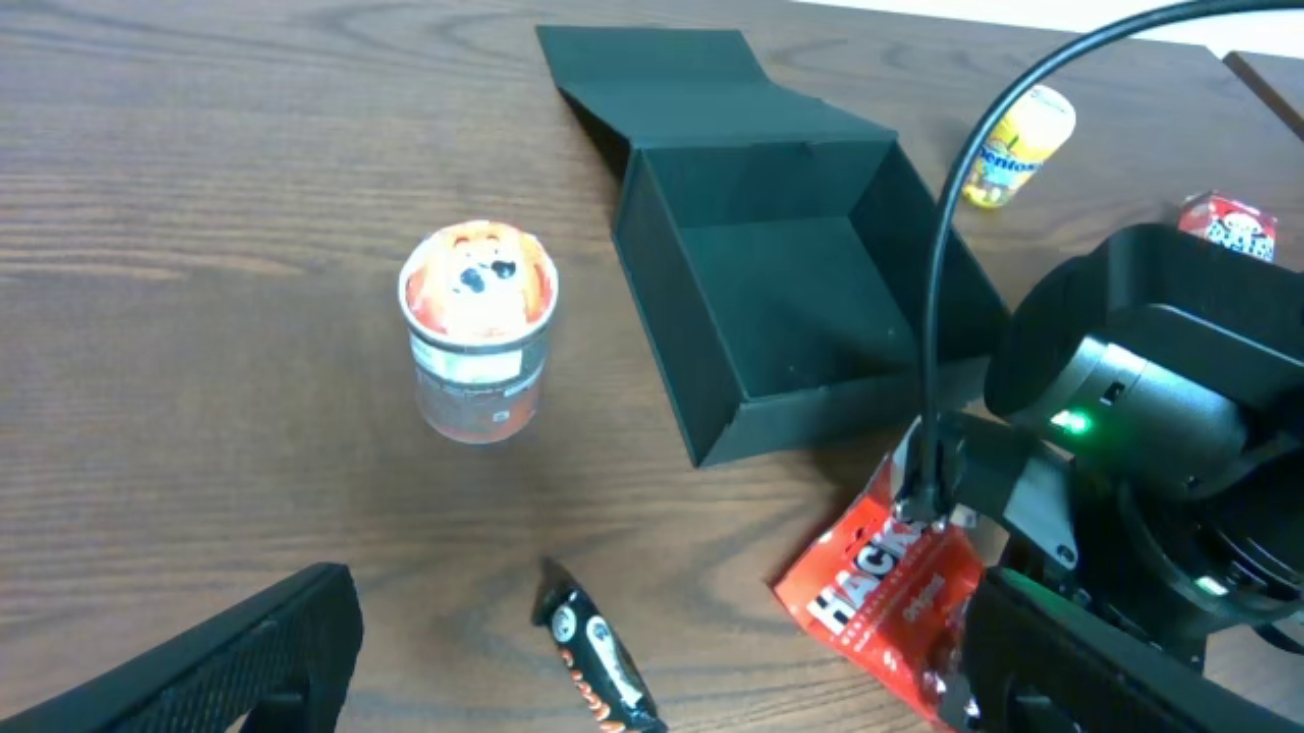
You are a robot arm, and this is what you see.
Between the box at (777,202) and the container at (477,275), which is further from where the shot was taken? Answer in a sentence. Of the container at (477,275) and the box at (777,202), the more remote from the camera is the box.
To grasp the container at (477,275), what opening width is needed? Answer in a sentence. To grasp the container at (477,275), the gripper must open about 5.8 cm.
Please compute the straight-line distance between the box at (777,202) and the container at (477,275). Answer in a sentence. Between the box at (777,202) and the container at (477,275), the distance is 25.9 cm.
